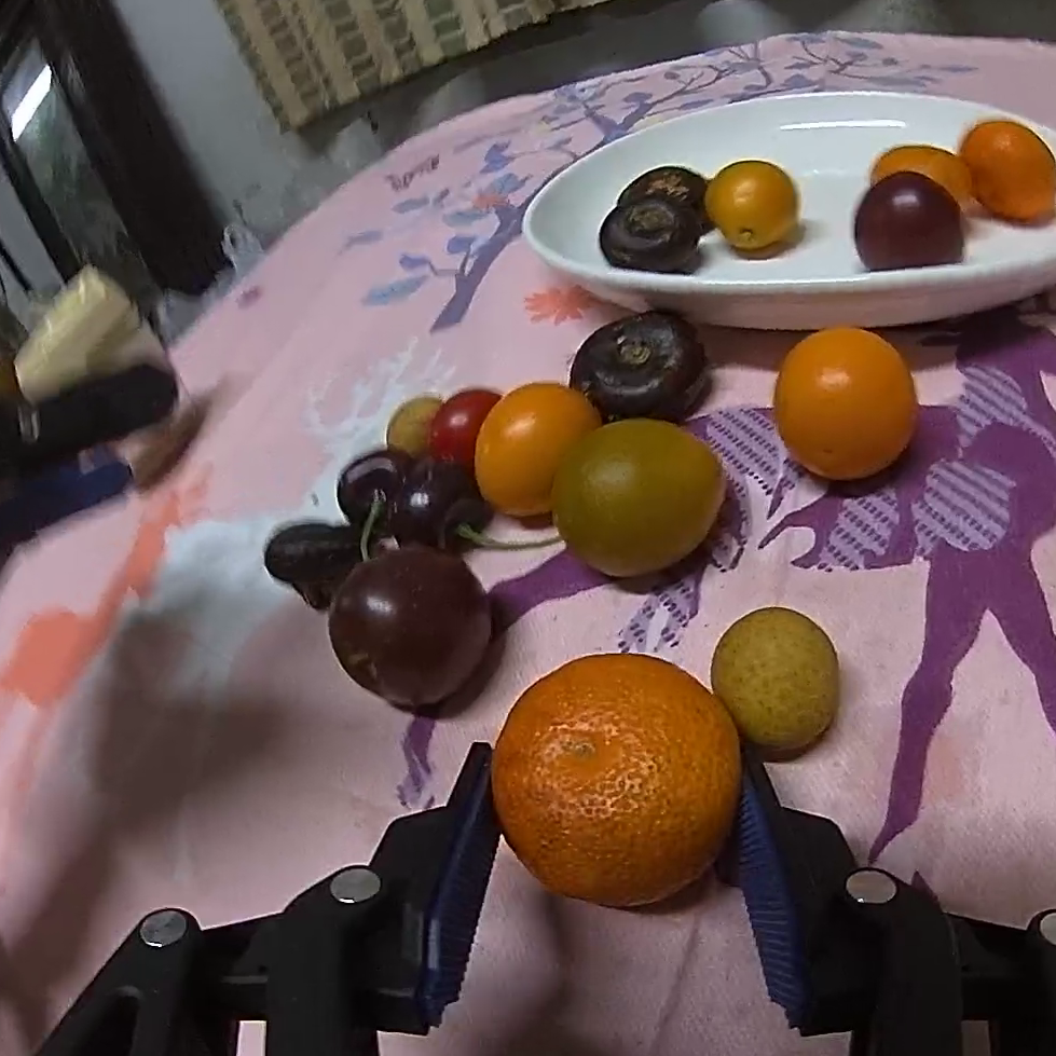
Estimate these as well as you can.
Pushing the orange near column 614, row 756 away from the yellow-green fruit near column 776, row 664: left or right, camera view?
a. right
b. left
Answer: b.
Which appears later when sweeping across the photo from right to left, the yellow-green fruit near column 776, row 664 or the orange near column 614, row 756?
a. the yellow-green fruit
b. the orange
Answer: b.
